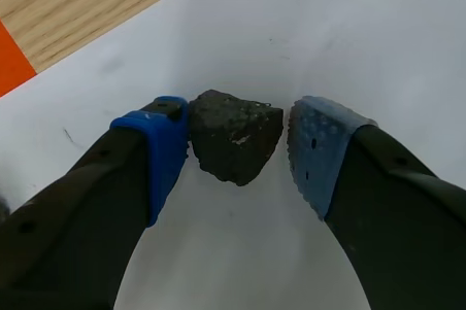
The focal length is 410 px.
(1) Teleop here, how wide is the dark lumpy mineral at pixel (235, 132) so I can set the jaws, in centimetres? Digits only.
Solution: 2.7
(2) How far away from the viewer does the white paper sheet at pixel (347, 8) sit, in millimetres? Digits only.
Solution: 109
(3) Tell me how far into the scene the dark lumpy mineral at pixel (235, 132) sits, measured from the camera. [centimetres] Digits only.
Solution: 11.7
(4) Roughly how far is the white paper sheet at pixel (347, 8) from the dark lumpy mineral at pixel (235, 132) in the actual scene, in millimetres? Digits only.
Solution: 46
